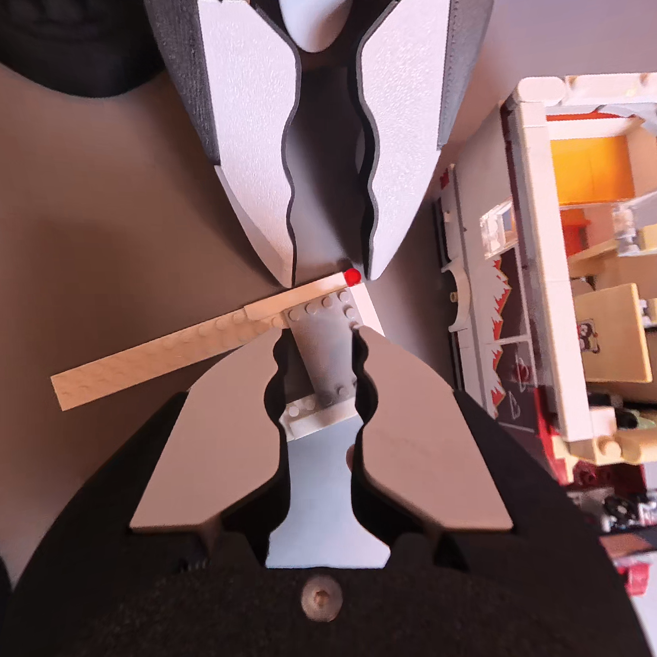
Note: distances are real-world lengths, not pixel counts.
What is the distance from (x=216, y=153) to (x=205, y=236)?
0.174 feet

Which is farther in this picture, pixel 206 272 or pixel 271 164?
pixel 206 272

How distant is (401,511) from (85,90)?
0.215 meters

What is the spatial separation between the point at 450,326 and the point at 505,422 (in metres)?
0.053

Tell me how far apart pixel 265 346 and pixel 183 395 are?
3.1 cm

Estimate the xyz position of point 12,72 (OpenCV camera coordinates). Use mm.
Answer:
(-146, -117, 167)

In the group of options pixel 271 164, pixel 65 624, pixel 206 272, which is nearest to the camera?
pixel 65 624

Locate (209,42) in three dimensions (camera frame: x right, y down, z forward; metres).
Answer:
(-0.034, -0.081, 0.106)

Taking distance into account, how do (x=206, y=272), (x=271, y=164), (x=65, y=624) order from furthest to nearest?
(x=206, y=272) → (x=271, y=164) → (x=65, y=624)

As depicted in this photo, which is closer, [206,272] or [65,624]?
[65,624]

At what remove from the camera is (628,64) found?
203 mm

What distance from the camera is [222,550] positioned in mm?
55

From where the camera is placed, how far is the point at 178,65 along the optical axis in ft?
0.352

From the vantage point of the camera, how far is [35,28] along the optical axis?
152 millimetres

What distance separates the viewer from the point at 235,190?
0.127m

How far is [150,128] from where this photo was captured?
17.1 cm

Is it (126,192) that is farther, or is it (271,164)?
(126,192)

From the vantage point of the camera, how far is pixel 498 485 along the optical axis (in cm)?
6.8

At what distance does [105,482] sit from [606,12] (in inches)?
12.27

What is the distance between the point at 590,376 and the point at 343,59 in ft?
0.524

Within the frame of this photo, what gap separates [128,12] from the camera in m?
0.158

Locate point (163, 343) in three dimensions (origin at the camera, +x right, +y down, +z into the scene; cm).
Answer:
(-7.5, 0.7, 15.5)

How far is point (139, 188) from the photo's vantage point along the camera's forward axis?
16.6 centimetres
